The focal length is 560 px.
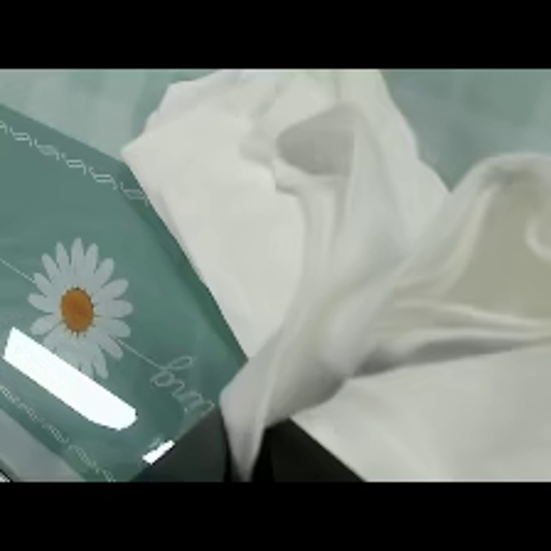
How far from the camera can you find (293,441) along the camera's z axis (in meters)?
0.161

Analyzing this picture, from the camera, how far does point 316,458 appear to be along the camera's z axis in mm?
147

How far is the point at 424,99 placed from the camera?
1.192 feet

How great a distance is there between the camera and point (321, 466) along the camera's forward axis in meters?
0.141
